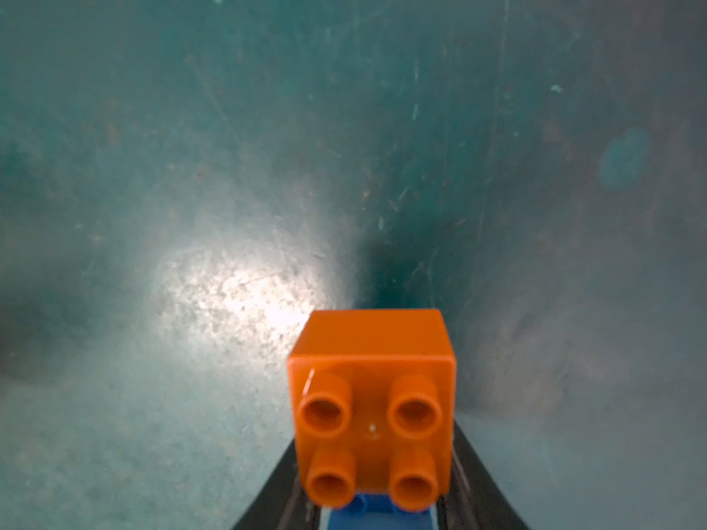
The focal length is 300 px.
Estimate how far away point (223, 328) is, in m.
0.103
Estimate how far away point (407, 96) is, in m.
0.081
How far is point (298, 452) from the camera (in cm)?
6.3
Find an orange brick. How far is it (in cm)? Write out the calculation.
Location: (370, 363)
Endpoints: (292, 410), (453, 410)
Apparent size = 453 - 292 = 161 px
Physical size: about 3.2 cm
Distance from the camera = focal length * physical size / apparent size = 300 * 3.2 / 161 = 6.0 cm
